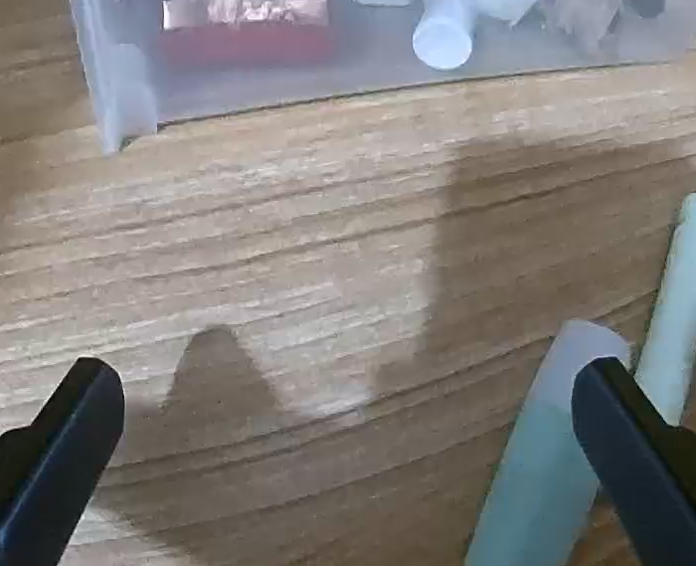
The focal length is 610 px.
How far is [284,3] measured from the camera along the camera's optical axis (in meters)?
0.158

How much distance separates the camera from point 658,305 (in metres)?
0.162

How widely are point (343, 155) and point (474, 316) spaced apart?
0.066 metres

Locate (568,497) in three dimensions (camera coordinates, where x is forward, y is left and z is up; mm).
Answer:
(126, -49, -49)

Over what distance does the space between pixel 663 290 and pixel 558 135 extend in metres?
0.072

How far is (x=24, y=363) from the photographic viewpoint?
0.463 feet

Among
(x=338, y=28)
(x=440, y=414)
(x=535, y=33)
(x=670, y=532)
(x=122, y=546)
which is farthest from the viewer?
(x=535, y=33)

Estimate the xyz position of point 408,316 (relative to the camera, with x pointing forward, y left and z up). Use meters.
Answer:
(0.162, -0.016, -0.009)

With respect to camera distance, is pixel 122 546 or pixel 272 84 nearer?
pixel 122 546

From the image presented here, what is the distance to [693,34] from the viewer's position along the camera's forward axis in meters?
0.229

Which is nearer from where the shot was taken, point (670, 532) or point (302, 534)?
point (670, 532)

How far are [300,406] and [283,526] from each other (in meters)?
0.030

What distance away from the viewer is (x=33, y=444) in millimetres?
83

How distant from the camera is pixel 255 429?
142 mm

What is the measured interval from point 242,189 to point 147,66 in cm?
4.6

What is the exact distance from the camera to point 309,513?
0.133 m

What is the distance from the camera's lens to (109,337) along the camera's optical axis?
0.149 metres

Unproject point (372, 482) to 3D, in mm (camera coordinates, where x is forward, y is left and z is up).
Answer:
(138, -6, -47)

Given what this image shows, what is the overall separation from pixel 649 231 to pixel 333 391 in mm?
119

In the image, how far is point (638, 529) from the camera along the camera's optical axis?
8.3 cm

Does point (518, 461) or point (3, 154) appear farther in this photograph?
point (3, 154)

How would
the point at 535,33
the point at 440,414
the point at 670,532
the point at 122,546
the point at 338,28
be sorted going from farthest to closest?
the point at 535,33 → the point at 338,28 → the point at 440,414 → the point at 122,546 → the point at 670,532

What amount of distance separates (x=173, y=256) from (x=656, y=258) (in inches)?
5.90
